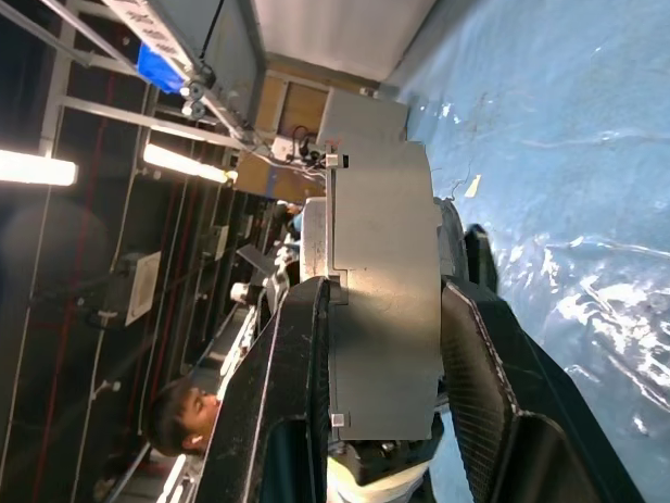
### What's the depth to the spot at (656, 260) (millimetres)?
196 millimetres

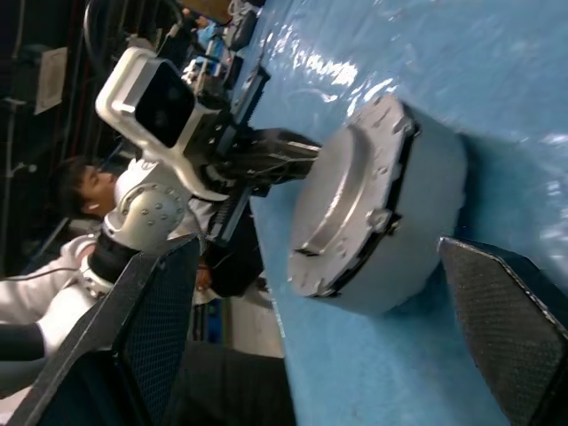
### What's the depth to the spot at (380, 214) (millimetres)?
112 millimetres

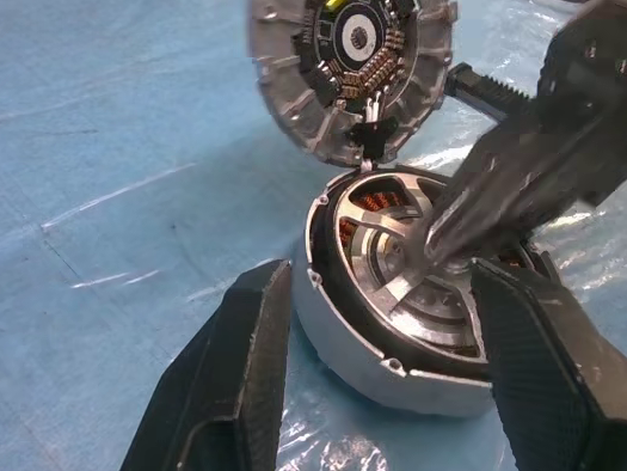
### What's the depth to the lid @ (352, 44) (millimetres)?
164 millimetres

